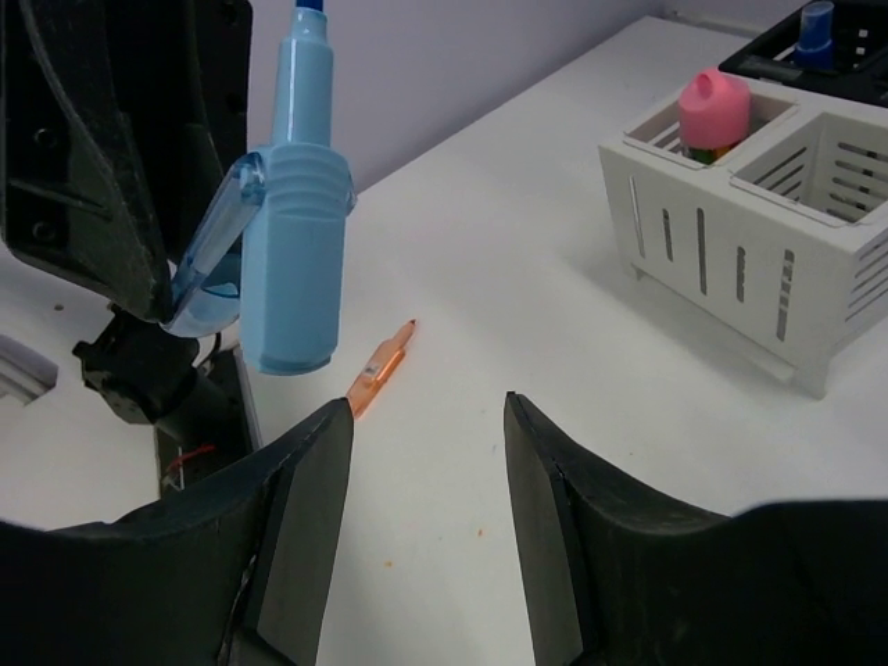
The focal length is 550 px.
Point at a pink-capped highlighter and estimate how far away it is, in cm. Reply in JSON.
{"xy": [711, 108], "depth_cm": 34.3}
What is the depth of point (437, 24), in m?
0.69
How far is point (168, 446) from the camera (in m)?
0.56
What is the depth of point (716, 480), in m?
0.34
